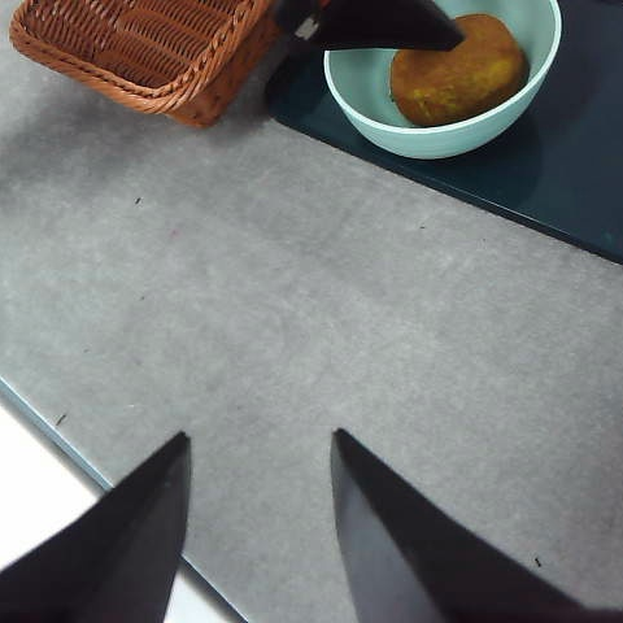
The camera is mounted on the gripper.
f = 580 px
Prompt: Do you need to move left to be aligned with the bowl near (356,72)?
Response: no

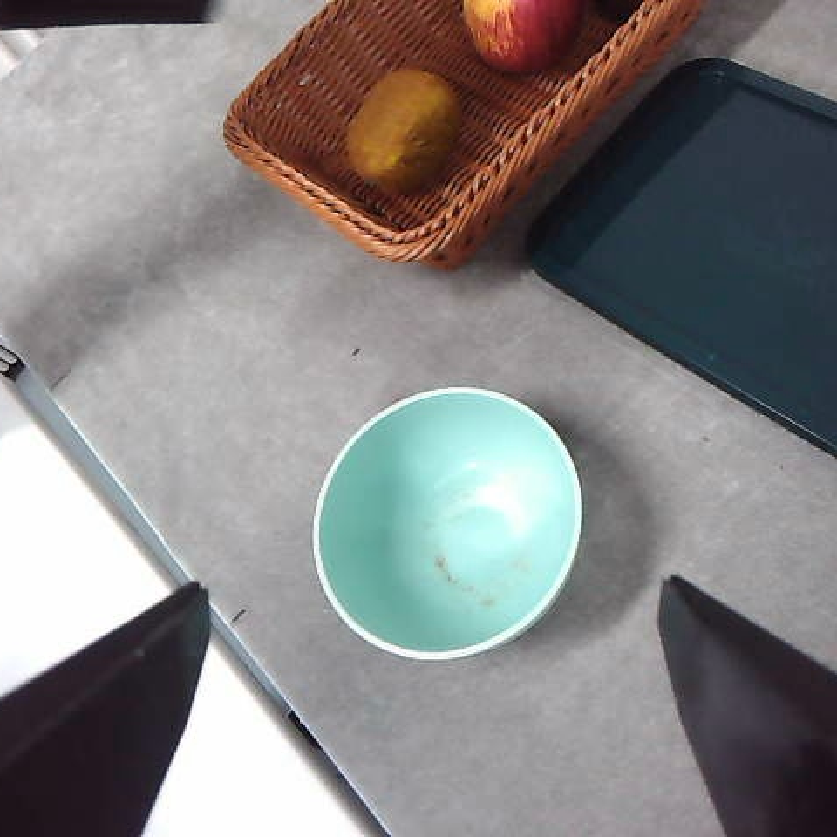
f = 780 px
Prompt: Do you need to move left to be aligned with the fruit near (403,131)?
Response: yes

